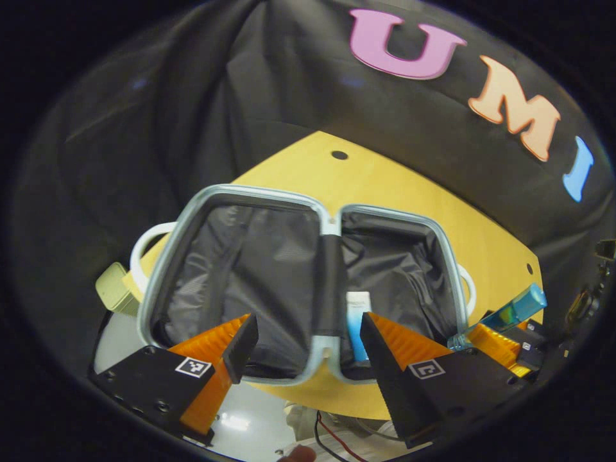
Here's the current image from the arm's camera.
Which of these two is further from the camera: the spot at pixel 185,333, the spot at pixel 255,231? The spot at pixel 255,231.
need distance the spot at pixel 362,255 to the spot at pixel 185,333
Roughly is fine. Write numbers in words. Twelve inches.
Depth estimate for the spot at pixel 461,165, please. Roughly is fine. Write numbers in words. Eighteen inches.
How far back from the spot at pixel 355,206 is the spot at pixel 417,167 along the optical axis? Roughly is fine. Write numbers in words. Nine inches.
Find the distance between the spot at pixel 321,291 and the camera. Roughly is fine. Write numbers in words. Nine inches.
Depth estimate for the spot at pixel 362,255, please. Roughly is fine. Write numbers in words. Thirteen inches.
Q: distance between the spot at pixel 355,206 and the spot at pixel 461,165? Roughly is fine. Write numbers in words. Eighteen inches.
